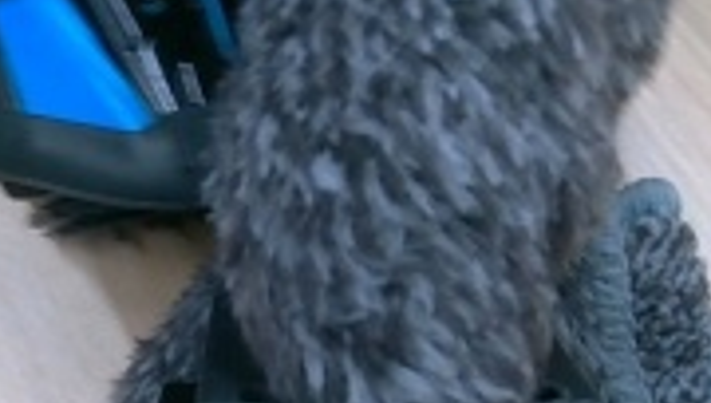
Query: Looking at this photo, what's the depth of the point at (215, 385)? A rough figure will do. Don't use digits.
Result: Seventy-five millimetres
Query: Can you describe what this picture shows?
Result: A blurry close-up of something covered in shaggy dark grey pile, with a dark and bright blue object at the upper left and another grey textured piece with a thick edge at the right.
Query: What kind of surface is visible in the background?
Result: It is a pale, light beige surface that looks like wood.
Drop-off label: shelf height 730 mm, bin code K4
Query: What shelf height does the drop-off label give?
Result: The label gives a shelf height of 730 mm.
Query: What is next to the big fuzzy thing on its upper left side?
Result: A dark object with a bright blue part is next to it.
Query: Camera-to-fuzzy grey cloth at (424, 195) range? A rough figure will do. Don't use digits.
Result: Seventy-three millimetres
